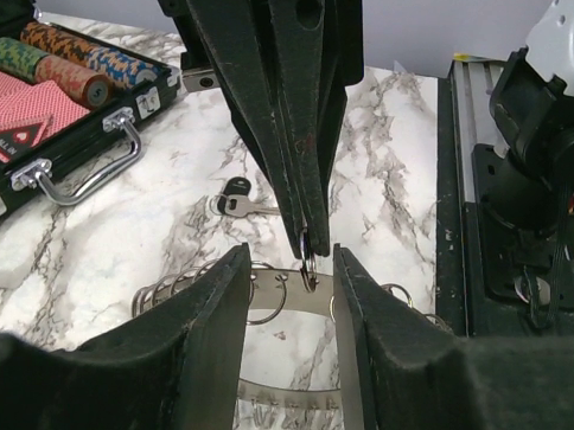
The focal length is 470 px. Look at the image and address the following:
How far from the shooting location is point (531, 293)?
0.346 meters

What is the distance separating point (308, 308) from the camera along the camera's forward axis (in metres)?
0.344

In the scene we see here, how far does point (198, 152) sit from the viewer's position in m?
0.465

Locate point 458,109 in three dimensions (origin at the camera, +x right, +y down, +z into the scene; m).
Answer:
(0.207, -0.128, 0.548)

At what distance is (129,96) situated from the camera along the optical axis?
457 millimetres

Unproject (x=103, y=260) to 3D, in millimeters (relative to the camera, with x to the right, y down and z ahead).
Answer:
(-142, 35, 367)

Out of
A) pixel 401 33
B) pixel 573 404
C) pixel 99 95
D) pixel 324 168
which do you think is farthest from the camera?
pixel 401 33

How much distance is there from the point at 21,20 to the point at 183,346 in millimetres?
613

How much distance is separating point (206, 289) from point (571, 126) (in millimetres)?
306

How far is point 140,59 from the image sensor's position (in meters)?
0.512

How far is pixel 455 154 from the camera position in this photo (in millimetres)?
487

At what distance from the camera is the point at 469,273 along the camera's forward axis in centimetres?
37.6

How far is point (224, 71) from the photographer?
0.481 ft

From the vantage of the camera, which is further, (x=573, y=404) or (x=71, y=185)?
(x=71, y=185)

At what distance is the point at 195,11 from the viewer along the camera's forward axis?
0.138 m

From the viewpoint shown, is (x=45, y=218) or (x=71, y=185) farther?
(x=71, y=185)

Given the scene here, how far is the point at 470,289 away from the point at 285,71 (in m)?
0.284

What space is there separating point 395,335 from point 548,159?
30.5 cm

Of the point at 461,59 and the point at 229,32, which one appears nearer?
the point at 229,32

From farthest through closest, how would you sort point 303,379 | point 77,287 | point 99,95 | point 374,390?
point 99,95, point 77,287, point 303,379, point 374,390

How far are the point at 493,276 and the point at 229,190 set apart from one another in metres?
0.237

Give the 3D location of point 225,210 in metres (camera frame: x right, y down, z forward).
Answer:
(-0.053, -0.004, 0.407)

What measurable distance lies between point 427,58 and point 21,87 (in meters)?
0.506
